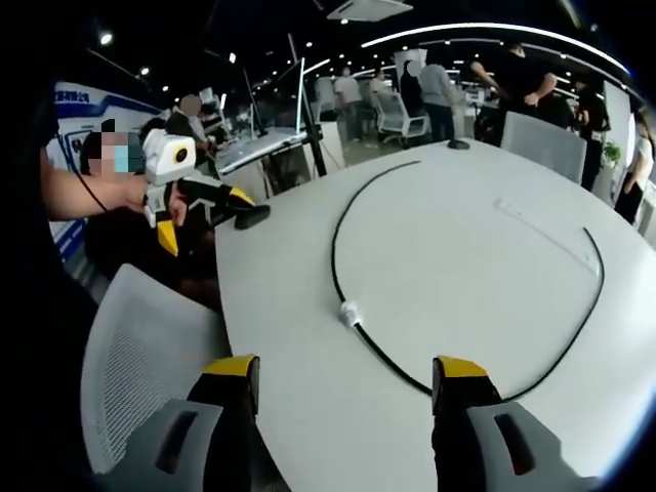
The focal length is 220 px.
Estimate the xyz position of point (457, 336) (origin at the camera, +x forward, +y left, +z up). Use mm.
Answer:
(212, -140, -96)

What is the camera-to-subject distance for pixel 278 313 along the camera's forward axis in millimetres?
289

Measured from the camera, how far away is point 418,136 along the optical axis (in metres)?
2.38

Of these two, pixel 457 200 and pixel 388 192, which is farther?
pixel 388 192

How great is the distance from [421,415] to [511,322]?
0.16 metres

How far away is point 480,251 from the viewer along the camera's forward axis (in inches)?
11.84

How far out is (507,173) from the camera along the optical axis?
50.9 centimetres

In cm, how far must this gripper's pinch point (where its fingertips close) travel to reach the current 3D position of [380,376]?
10.8

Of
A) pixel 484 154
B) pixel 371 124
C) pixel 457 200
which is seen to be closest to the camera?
pixel 457 200

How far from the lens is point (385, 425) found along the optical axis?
15.8cm

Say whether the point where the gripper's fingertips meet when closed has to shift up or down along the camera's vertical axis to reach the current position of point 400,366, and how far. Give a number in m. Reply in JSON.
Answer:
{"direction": "down", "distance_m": 0.058}

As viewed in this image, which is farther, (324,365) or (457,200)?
(457,200)

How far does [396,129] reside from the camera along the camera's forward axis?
2204 millimetres

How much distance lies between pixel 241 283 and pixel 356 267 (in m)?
0.20

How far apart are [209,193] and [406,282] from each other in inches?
13.02

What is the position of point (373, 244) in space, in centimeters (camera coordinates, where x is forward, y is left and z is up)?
(36.4, -6.1, 1.7)

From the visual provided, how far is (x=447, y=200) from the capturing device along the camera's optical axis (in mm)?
433

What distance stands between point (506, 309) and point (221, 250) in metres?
0.54

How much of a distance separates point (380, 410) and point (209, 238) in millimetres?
899

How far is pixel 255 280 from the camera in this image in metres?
0.35

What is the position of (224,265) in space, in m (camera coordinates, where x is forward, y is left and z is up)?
(0.396, 0.227, -0.023)

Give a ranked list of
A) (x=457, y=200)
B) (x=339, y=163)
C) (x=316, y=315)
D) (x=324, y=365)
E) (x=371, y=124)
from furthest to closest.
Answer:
(x=371, y=124) > (x=339, y=163) > (x=457, y=200) > (x=316, y=315) > (x=324, y=365)

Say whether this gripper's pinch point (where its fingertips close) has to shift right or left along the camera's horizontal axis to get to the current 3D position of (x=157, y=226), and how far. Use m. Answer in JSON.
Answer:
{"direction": "left", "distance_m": 0.217}

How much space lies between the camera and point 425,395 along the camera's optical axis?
0.17m

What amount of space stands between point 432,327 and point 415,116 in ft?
8.56

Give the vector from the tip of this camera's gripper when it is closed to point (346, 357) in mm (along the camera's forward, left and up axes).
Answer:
(100, -6, -54)

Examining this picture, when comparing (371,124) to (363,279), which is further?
(371,124)
